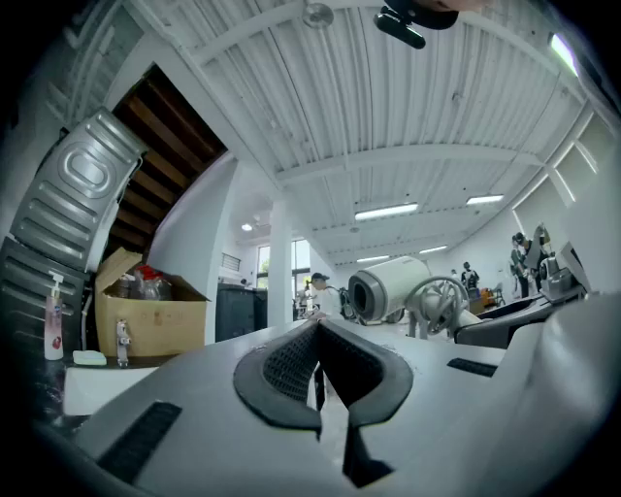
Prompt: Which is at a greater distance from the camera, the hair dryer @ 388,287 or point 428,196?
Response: Point 428,196.

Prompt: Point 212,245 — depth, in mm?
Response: Approximately 1090 millimetres.

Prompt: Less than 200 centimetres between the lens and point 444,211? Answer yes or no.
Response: No.

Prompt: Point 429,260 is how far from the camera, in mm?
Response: Approximately 4625 millimetres.

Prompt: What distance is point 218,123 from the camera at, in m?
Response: Approximately 1.02 metres.

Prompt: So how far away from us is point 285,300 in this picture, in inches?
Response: Approximately 65 inches.

